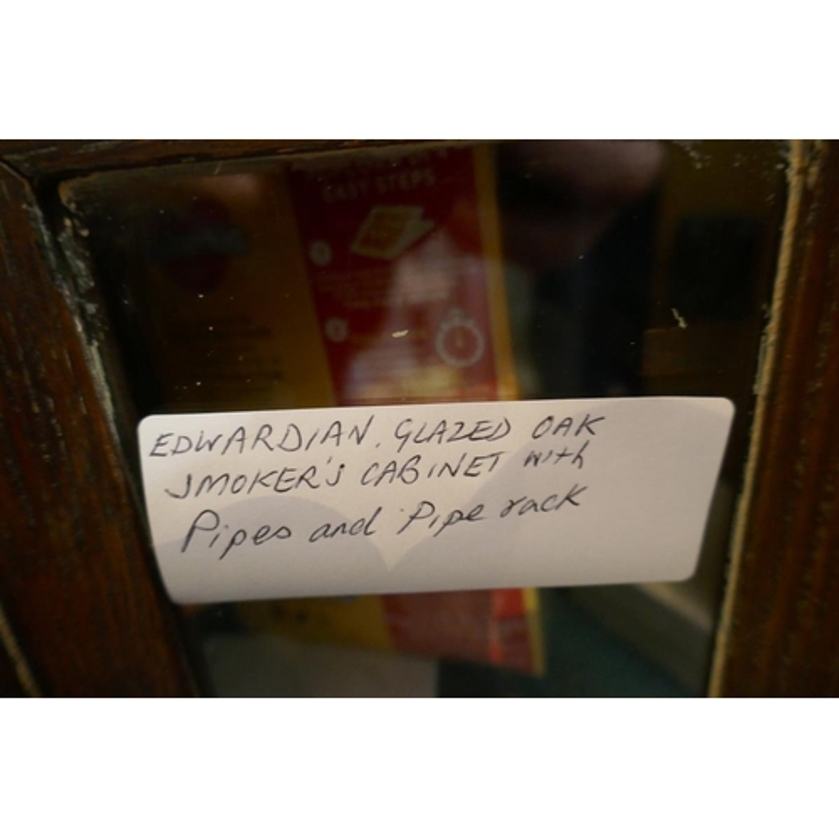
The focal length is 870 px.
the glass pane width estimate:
0.115 meters.
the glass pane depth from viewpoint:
0.153 meters.
